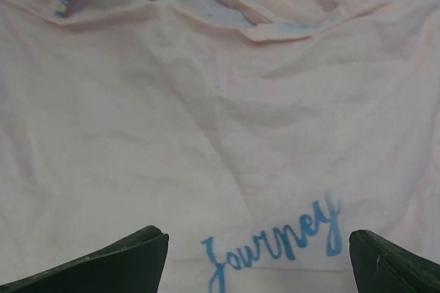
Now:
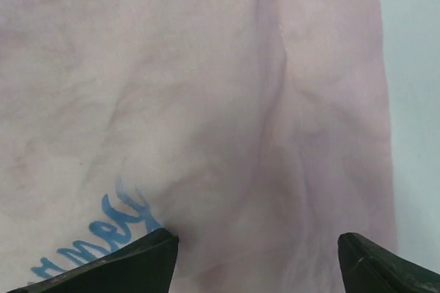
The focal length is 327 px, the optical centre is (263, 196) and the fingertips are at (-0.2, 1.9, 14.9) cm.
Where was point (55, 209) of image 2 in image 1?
[283, 203]
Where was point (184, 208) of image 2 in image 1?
[360, 219]
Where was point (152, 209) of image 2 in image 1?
[339, 215]
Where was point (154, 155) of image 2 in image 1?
[353, 184]
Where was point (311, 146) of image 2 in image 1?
out of view
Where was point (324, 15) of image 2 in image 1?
out of view
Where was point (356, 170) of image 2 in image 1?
out of view
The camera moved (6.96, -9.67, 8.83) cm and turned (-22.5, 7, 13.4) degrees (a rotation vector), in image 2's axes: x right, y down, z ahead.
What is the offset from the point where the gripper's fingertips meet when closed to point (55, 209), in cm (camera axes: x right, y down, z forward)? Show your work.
In image 1: (283, 203)
Lens distortion: small
With the camera's turn undone = (283, 203) rotated by (22.5, -7, -13.4) degrees = (228, 69)
Parallax in x = 228 − 55 = 173 px
Pixels from centre = 228 − 263 = -35 px
Depth = (focal length × move right − pixels from centre × move ahead) ÷ parallax = (327 × 6.96 − (-35) × 8.83) ÷ 173 = (2275.92 − (-309.05)) ÷ 173 = 2584.97 ÷ 173 = 14.9 cm
Right of the camera ≈ -9.6 cm
Down from the camera ≈ 0.6 cm
From the fingertips = (right, down, depth) − fingertips = (-9.6, 0.6, 14.9) − (-0.2, 1.9, 14.9) = (-9.4, -1.3, 0.0) cm
Between the fingers? no
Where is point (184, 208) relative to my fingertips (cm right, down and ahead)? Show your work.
In image 1: (360, 219)
Lens distortion: small
With the camera's turn undone = (360, 219) rotated by (22.5, -7, -13.4) degrees = (310, 69)
Parallax in y = 69 − 208 = -139 px
Pixels from centre = 69 − 196 = -127 px
Depth = (focal length × move down − pixels from centre × move ahead) ÷ parallax = (327 × (-9.67) − (-127) × 8.83) ÷ (-139) = (-3162.09 − (-1121.41)) ÷ (-139) = -2040.68 ÷ (-139) = 14.7 cm
Right of the camera = (x − centre x) × depth ÷ focal length = (184 − 263) × 14.7 ÷ 327 = -3.6 cm
Down from the camera = (y − centre y) × depth ÷ focal length = (208 − 196) × 14.7 ÷ 327 = 0.5 cm
From the fingertips = (right, down, depth) − fingertips = (-3.6, 0.5, 14.7) − (-0.2, 1.9, 14.9) = (-3.4, -1.4, -0.2) cm
Between the fingers? maybe
